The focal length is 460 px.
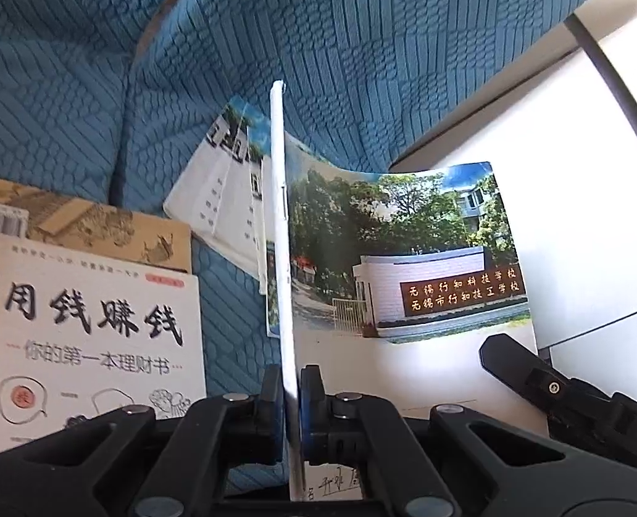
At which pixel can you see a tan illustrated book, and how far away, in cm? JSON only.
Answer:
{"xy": [65, 220], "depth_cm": 29.1}

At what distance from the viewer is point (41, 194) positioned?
0.28 metres

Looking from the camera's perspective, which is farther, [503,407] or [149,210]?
[149,210]

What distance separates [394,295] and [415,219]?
0.110ft

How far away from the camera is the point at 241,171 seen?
1.459ft

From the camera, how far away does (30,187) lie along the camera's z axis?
28.0cm

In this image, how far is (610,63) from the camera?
49.4cm

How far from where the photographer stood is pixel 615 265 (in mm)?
465

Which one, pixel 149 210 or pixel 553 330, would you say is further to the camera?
pixel 553 330

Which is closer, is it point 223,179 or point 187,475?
point 187,475

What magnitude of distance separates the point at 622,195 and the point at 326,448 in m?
0.54

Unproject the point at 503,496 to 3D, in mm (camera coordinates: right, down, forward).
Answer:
(29, 36, 59)

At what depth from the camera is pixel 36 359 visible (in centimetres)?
21.3

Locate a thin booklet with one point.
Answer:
[399,258]

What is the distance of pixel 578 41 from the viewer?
0.53m

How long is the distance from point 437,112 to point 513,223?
178mm

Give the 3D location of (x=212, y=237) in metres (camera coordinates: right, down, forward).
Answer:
(-0.090, -0.018, 0.387)

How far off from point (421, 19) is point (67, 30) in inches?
13.74

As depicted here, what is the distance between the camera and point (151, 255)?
0.33 meters

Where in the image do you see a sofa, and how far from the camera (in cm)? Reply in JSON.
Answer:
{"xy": [21, 60], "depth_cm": 31.0}
